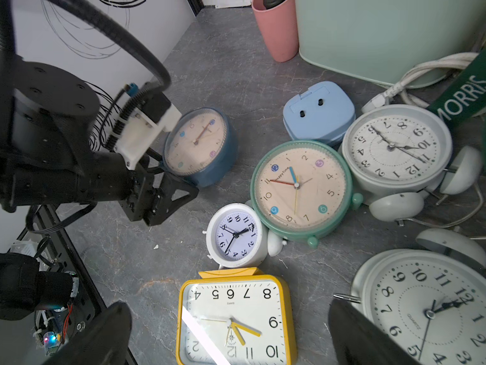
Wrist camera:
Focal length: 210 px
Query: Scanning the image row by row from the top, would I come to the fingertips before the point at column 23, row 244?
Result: no
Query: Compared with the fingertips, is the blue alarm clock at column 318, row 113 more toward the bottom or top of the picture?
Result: top
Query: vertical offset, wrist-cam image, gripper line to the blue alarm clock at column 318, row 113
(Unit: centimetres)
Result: 4.2 up
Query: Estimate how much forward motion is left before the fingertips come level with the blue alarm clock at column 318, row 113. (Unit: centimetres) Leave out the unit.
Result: 26.5
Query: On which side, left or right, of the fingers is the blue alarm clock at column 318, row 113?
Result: right
